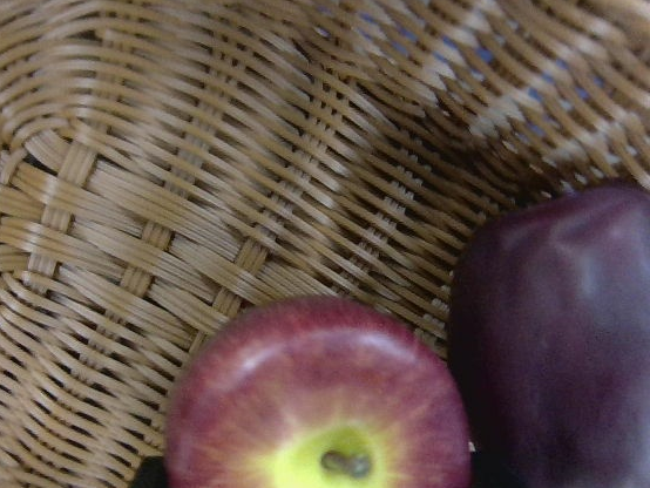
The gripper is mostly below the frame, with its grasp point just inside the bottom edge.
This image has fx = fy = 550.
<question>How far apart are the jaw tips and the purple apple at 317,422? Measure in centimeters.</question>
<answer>4.2 cm</answer>
